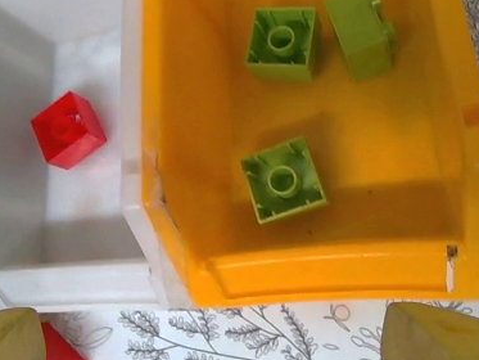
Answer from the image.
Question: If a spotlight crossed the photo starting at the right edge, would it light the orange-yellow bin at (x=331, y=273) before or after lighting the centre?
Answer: before

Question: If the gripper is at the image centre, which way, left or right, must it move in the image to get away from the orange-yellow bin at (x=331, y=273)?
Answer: left

